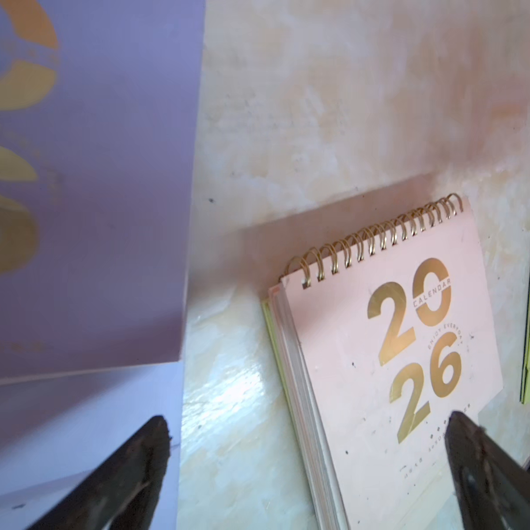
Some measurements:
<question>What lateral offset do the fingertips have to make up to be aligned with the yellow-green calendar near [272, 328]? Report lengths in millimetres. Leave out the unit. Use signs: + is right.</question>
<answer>-15</answer>
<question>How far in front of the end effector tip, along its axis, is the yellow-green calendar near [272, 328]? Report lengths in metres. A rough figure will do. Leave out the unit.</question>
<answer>0.05</answer>
